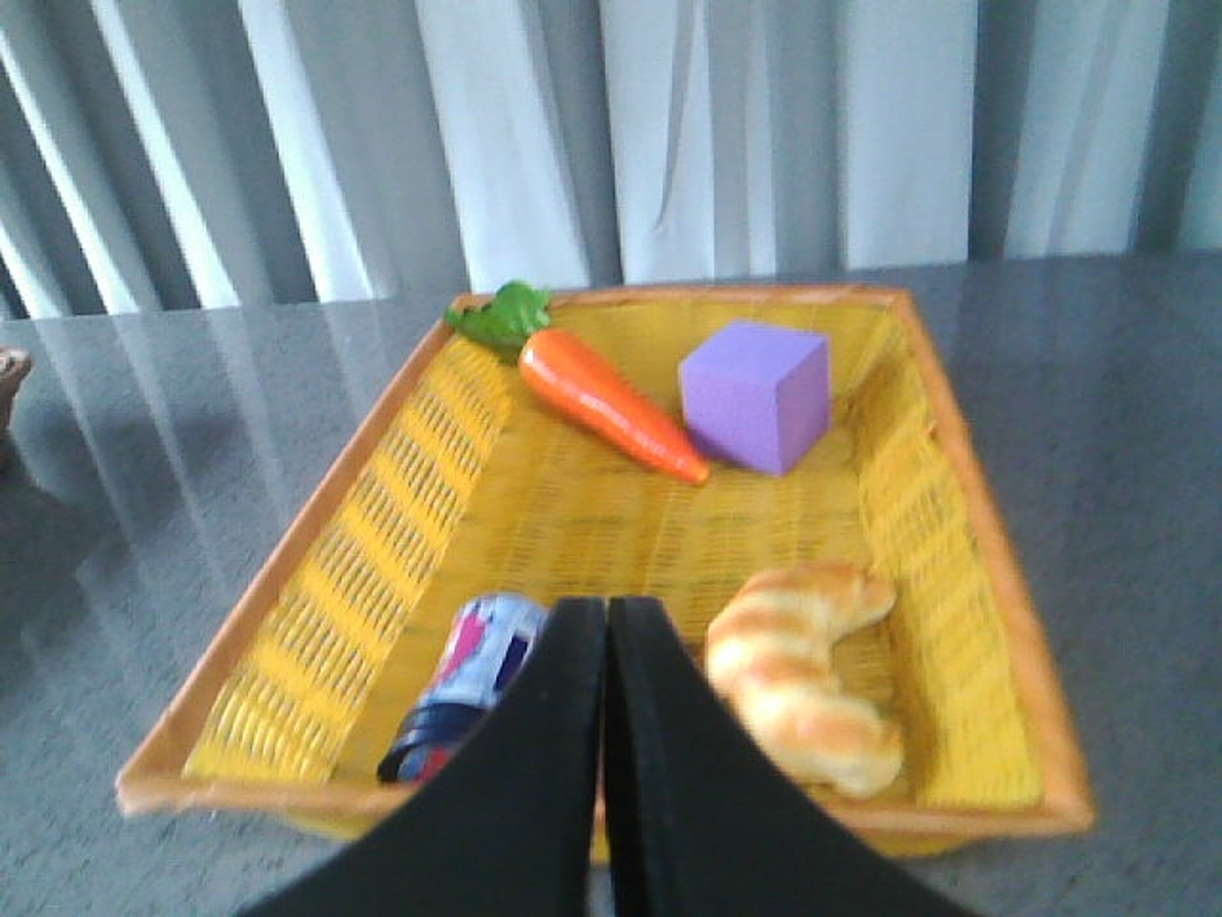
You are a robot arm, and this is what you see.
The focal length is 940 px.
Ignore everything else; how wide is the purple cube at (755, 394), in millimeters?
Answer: 83
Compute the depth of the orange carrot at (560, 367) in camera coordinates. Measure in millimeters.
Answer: 543
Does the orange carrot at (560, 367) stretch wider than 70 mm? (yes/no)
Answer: no
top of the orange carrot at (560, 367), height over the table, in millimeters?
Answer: 67
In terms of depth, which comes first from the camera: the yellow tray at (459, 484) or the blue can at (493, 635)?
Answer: blue can
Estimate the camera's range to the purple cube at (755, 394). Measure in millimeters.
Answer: 488
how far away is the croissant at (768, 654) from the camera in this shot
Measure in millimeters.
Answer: 357
